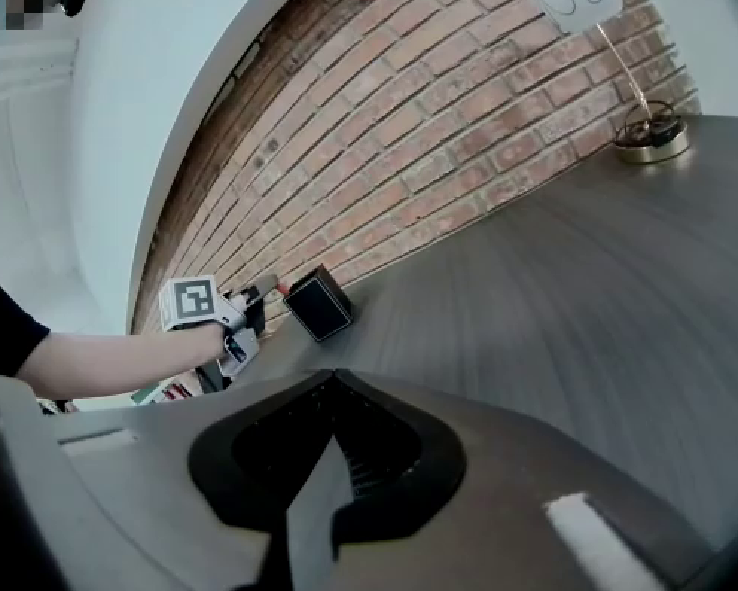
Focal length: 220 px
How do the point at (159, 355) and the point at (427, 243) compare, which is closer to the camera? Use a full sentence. Comparing the point at (159, 355) with the point at (427, 243), the nearer to the camera is the point at (159, 355).
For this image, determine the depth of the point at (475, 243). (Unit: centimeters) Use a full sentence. The z-distance from the camera to the point at (475, 243) is 39.8 centimetres.
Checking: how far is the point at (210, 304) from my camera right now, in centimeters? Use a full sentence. The distance from the camera to the point at (210, 304) is 26.0 centimetres.
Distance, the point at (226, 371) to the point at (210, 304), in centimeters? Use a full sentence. The real-world distance between the point at (226, 371) and the point at (210, 304) is approximately 12.2 centimetres.
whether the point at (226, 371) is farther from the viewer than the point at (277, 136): Nope.
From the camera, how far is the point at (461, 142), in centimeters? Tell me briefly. The depth of the point at (461, 142) is 38.4 centimetres.
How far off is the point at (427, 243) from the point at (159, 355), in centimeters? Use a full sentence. The 3D distance between the point at (159, 355) and the point at (427, 243) comes to 54.9 centimetres.
